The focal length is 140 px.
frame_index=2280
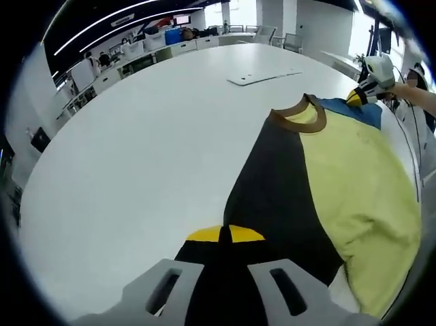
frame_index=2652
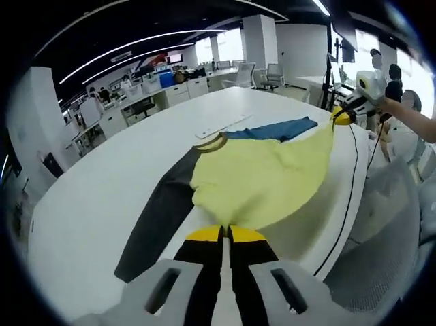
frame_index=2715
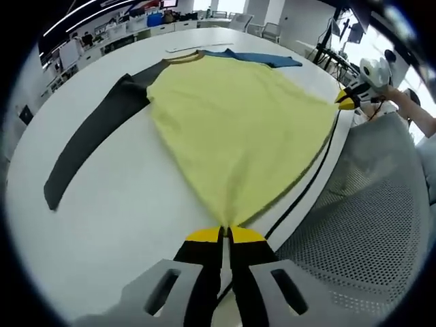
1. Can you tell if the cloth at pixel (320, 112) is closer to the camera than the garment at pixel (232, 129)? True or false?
false
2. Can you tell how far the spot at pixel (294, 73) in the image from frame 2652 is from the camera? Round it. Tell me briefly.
146 inches.
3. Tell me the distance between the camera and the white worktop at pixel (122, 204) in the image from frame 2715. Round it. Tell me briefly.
It's 5 inches away.
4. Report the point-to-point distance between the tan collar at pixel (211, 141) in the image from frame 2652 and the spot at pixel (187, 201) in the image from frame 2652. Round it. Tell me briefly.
Estimated: 10 inches.
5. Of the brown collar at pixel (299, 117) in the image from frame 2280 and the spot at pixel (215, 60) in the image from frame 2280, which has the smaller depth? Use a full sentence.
The brown collar at pixel (299, 117) in the image from frame 2280 is closer to the camera.
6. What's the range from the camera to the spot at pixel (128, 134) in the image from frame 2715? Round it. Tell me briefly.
7 inches.
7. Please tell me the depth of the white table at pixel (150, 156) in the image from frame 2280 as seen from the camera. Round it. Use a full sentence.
The white table at pixel (150, 156) in the image from frame 2280 sits about 7 inches away.
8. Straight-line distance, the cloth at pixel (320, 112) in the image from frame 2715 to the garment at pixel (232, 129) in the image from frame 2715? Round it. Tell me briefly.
Best guess: 9 inches.
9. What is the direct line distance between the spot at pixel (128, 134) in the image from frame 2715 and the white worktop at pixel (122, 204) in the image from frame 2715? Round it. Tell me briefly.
approx 4 inches
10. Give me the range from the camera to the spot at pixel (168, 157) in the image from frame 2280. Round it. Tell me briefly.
Estimated at 7 inches.
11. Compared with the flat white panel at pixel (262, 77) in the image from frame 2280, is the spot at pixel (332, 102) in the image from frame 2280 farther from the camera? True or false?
false
